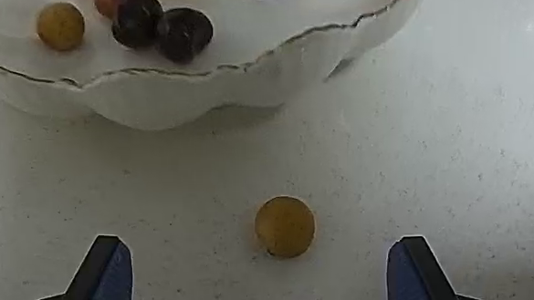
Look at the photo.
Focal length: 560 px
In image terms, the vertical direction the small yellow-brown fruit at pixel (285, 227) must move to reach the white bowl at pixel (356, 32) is up.
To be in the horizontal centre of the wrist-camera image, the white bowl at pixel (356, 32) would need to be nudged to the left.
